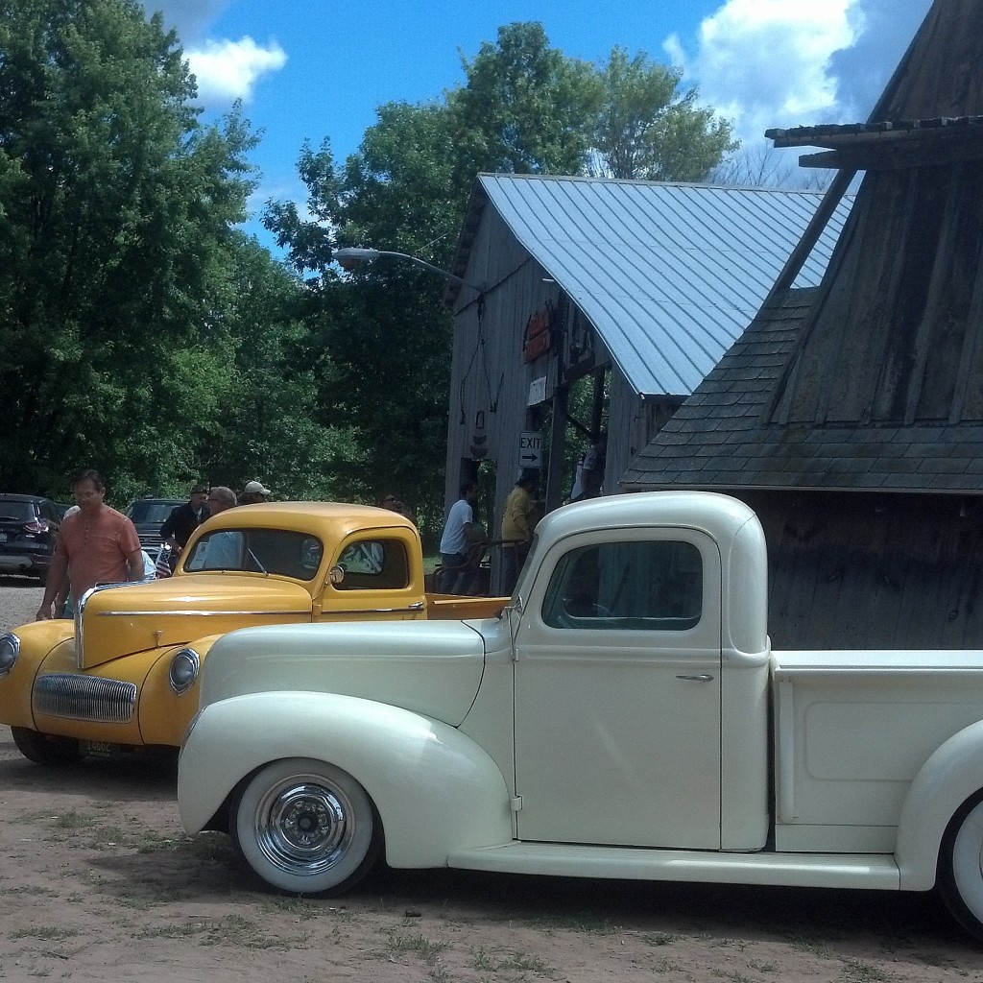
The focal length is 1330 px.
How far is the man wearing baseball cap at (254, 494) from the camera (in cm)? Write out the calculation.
Opposite edges: (238, 495), (270, 494)
Real size ≈ 30.3 cm
Size in the image = √((270 − 238)² + (495 − 494)²) = 32 px
Distance from the camera = focal length × real size ÷ size in the image = 1330 × 30.3 ÷ 32 = 1259.3 cm
